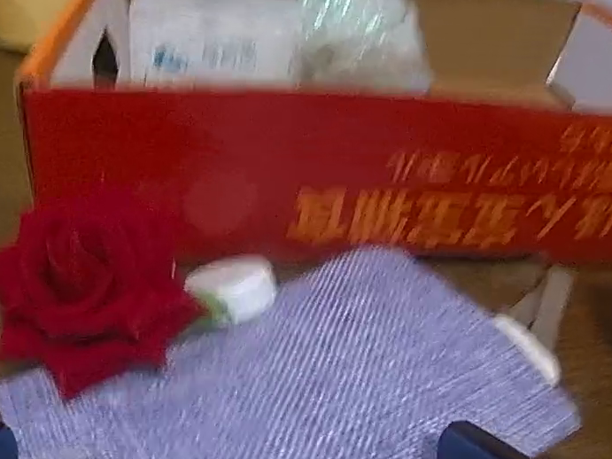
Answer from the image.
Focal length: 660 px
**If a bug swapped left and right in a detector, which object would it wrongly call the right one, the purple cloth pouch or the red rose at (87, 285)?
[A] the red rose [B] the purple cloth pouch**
[A] the red rose

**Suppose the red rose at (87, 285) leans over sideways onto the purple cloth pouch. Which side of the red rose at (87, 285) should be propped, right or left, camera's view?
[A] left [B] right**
[B] right

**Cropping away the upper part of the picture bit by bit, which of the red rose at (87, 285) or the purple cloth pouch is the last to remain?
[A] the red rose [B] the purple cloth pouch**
[B] the purple cloth pouch

